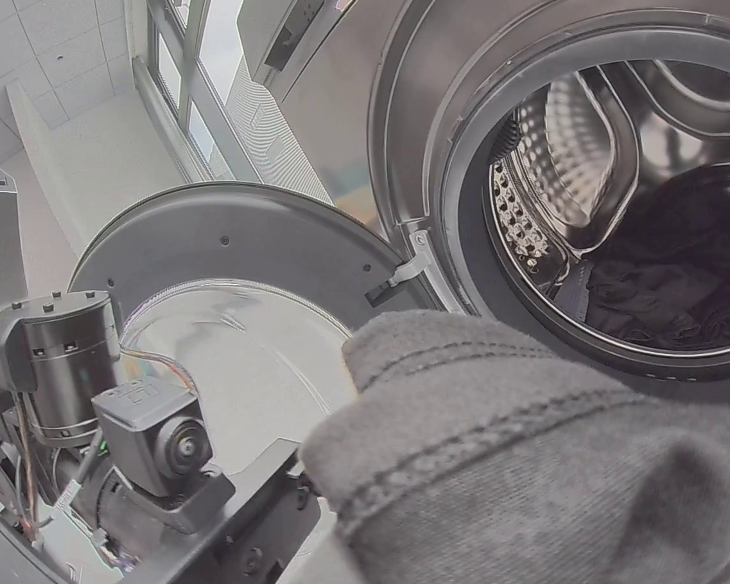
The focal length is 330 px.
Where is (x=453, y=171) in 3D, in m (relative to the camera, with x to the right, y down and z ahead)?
(0.061, -0.085, 0.220)

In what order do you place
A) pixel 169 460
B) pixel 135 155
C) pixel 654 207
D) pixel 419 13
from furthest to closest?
pixel 135 155 → pixel 654 207 → pixel 419 13 → pixel 169 460

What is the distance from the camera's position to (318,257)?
292 millimetres

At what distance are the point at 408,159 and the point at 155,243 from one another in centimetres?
23.3

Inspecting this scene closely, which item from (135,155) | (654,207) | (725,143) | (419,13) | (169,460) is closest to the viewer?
(169,460)

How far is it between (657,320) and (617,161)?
0.214 meters

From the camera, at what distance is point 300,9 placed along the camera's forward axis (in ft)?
0.682

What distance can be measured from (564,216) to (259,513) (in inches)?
20.98

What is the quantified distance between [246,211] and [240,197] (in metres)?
0.014

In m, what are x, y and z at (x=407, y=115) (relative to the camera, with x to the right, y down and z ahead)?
(0.027, -0.127, 0.220)

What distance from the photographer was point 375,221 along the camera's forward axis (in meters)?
0.336

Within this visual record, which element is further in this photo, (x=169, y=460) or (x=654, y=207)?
(x=654, y=207)

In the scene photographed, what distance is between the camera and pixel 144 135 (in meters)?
3.040

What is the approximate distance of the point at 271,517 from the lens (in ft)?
0.406

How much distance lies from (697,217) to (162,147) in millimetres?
4150

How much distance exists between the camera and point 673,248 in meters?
0.311

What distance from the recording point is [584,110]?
1.095 ft

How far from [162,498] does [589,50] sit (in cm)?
25.0

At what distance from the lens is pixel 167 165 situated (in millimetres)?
3220

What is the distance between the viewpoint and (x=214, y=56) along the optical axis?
1.837m

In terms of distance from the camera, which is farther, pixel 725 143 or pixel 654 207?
pixel 654 207

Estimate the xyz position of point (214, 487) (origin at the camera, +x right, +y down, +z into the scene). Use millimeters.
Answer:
(-55, 70, 109)

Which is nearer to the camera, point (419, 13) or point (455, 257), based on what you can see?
point (419, 13)
